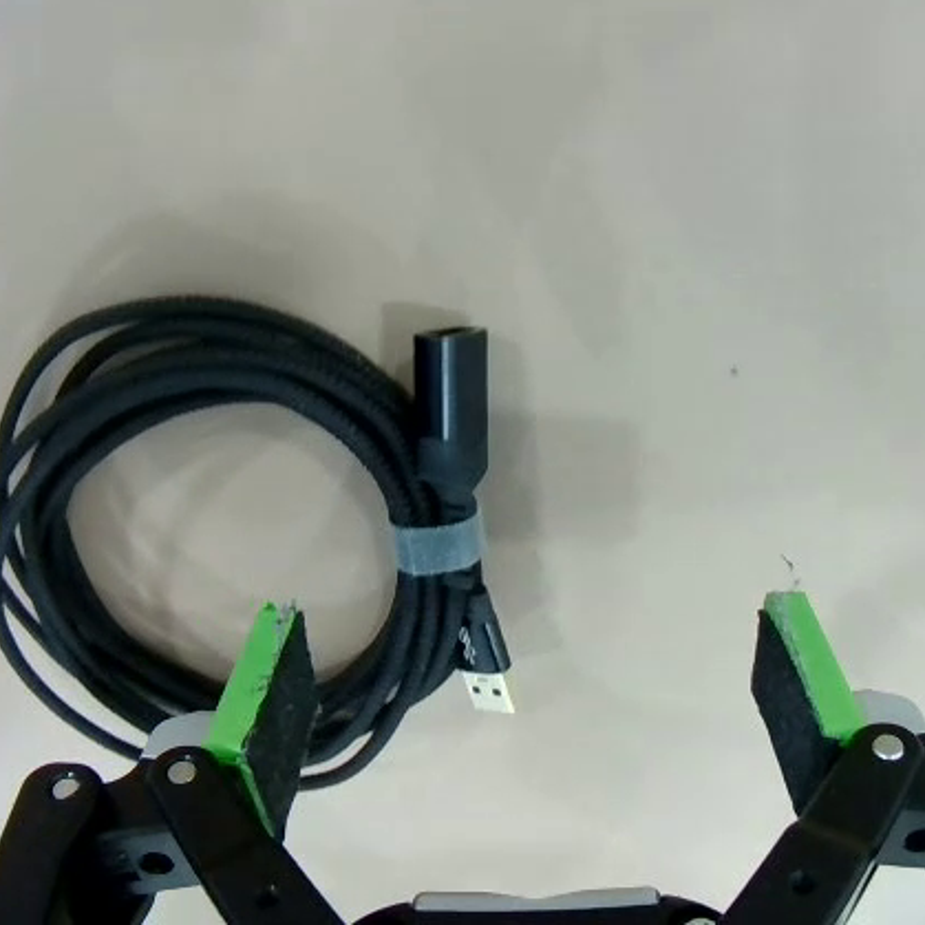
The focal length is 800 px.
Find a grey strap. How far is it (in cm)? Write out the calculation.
Pixel: (431, 550)
Edges: (398, 554), (482, 539)
Size in the image = √((482 - 398)² + (554 - 539)²) = 85 px
True size ≈ 1.8 cm
Depth = focal length × true size / size in the image = 800 × 1.8 / 85 = 16.9 cm
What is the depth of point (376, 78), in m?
0.151
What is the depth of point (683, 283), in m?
0.170
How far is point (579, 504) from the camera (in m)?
0.186
